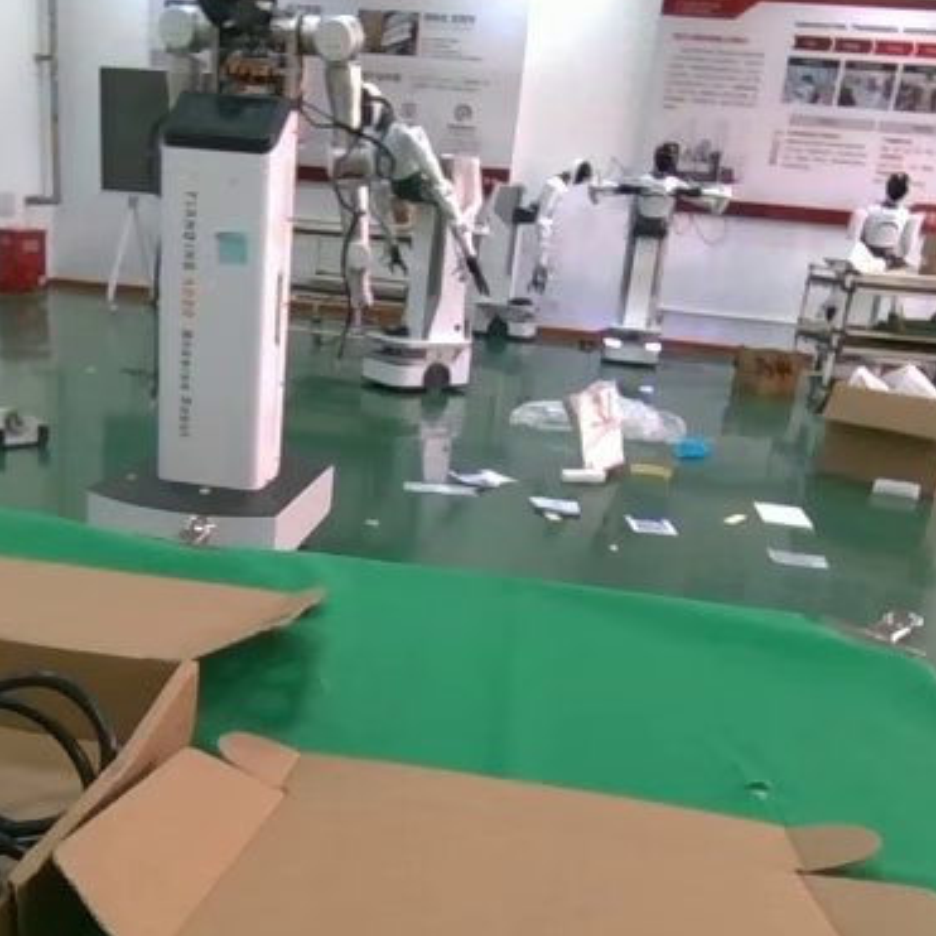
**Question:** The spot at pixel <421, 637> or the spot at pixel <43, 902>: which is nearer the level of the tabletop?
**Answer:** spot at pixel <421, 637>

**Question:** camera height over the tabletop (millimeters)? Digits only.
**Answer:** 266

